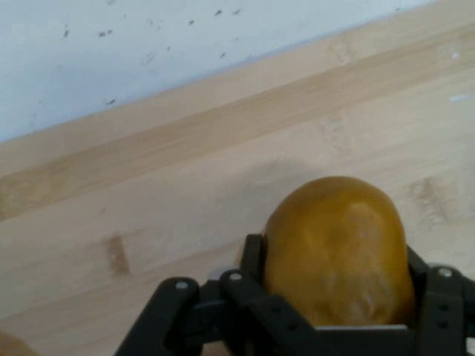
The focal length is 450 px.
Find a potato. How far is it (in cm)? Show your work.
Position in the image: (338, 248)
Edges: (263, 251), (407, 251)
Span in pixels = 407 − 263 = 144 px
True span ≈ 4.9 cm
Depth = focal length × true span ÷ span in pixels = 450 × 4.9 ÷ 144 = 15.3 cm
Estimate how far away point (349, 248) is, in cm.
14.3
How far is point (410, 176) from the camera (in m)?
0.22
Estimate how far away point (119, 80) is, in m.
0.28
